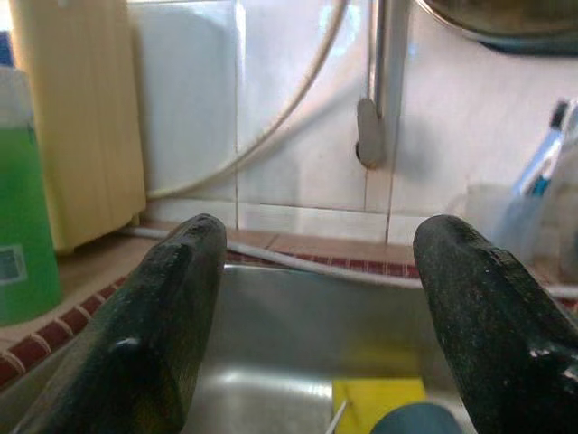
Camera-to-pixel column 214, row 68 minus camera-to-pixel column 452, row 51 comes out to 0.058 metres.
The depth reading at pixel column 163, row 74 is 0.445 metres.
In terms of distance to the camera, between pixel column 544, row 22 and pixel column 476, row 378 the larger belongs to pixel column 544, row 22.
